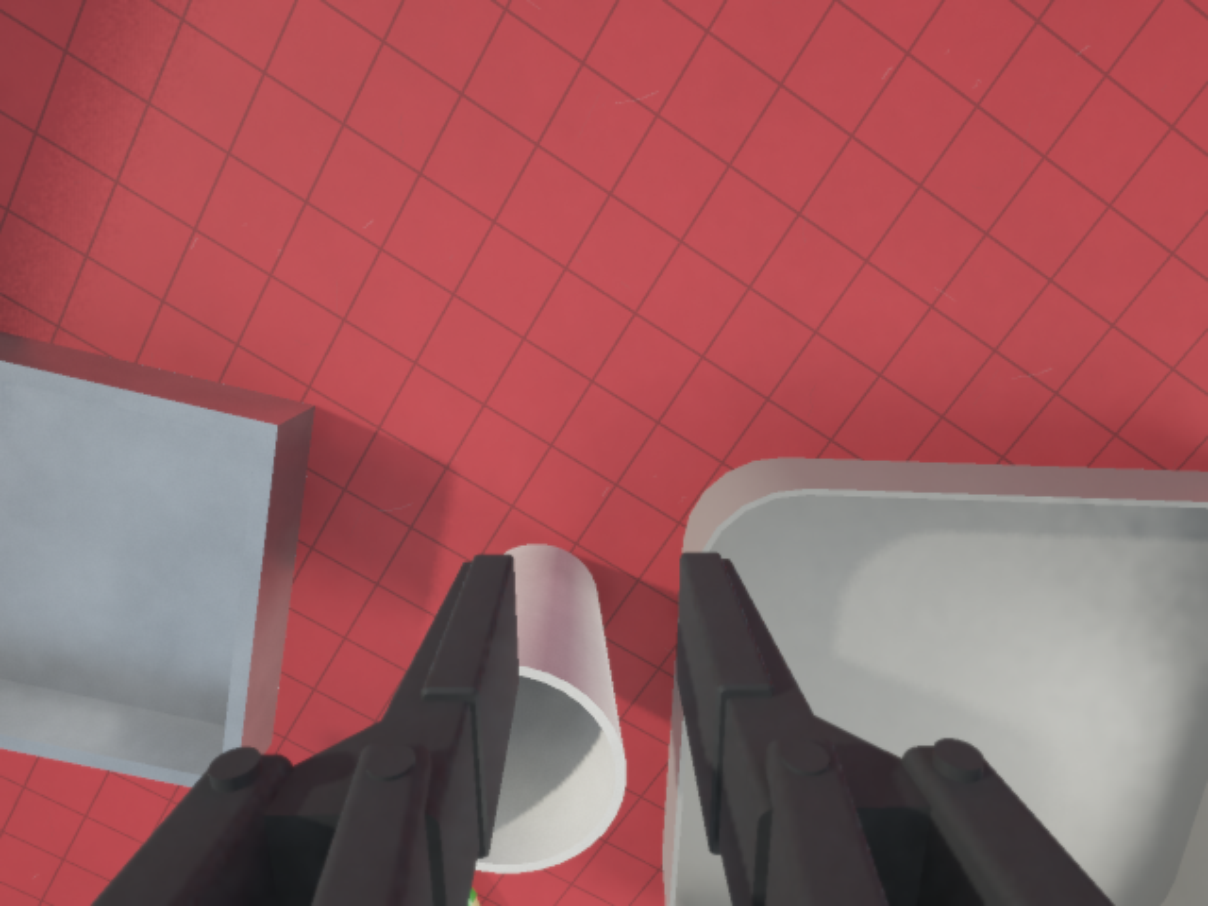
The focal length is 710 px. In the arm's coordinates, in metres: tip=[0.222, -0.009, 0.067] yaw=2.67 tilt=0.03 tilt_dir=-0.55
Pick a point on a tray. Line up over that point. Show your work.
Tray: pixel (986, 642)
Where the gripper would land: (607, 410)
Error right in the image ≈ 0.161 m
Error up in the image ≈ -0.100 m
Image right, in the arm's axes = (cos(yaw), sin(yaw)) = (cos(2.67), sin(2.67)) = (-0.891, 0.454)
Image up, in the arm's axes = (-sin(yaw), cos(yaw)) = (-0.454, -0.891)
Move = error right * image right + error up * image up = 0.161 * (-0.891, 0.454) + (-0.100) * (-0.454, -0.891) = (-0.098, 0.162) m
Goal = tip + move = (0.222, -0.009) + (-0.098, 0.162) = (0.124, 0.153) m
Distance to move = sqrt((-0.098)^2 + 0.162^2) = 0.189 m
Lined up already (within 0.02 m)? 0.189 >= 0.02, so no
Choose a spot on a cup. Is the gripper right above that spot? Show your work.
Cup: pixel (550, 727)
Where the gripper would land: (607, 410)
Error right in the image ≈ -0.021 m
Error up in the image ≈ -0.107 m
Image right, in the arm's axes = (cos(yaw), sin(yaw)) = (cos(2.67), sin(2.67)) = (-0.891, 0.454)
Image up, in the arm's axes = (-sin(yaw), cos(yaw)) = (-0.454, -0.891)
Move = error right * image right + error up * image up = -0.021 * (-0.891, 0.454) + (-0.107) * (-0.454, -0.891) = (0.067, 0.086) m
Goal = tip + move = (0.222, -0.009) + (0.067, 0.086) = (0.289, 0.077) m
Distance to move = sqrt(0.067^2 + 0.086^2) = 0.109 m
Lined up (within 0.02 m)? 0.109 >= 0.02, so no
